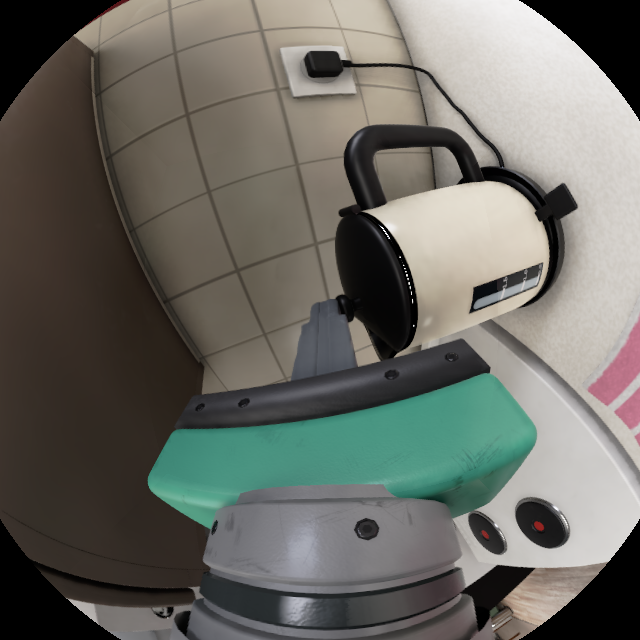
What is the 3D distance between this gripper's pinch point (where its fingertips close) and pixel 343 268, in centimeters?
4.4

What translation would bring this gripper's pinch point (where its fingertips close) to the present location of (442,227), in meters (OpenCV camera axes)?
(0.075, -0.056, -0.059)

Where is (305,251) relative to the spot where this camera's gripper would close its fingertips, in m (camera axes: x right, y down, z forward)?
(-0.025, -0.086, 0.105)

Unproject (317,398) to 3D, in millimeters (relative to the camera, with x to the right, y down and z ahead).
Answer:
(-1, 24, 66)

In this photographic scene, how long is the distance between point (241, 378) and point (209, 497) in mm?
351

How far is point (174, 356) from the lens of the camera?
247 mm

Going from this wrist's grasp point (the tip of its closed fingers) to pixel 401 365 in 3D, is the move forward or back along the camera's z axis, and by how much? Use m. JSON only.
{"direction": "back", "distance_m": 0.117}

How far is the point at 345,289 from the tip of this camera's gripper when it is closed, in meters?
0.04

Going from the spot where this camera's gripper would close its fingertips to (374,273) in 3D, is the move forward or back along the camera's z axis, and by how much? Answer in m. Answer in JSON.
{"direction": "back", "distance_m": 0.043}

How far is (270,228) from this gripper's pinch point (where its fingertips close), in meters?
0.15

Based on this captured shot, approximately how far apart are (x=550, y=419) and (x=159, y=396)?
1.599ft

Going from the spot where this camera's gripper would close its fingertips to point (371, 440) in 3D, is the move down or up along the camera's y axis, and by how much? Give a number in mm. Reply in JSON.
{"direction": "down", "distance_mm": 33}

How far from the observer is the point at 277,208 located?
9.83 inches

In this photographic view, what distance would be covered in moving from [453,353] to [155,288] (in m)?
0.32

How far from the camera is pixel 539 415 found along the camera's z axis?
0.20m

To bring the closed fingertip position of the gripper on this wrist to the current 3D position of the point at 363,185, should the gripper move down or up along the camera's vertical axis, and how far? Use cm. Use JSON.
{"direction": "up", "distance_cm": 9.4}

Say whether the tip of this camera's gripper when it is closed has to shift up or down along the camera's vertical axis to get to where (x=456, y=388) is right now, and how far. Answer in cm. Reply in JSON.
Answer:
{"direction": "down", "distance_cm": 2.3}

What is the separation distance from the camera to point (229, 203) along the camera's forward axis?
228 mm

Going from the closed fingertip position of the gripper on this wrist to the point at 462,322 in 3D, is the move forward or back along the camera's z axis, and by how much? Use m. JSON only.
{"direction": "back", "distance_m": 0.034}

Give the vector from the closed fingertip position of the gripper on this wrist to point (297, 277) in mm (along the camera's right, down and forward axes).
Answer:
(-37, -53, 121)
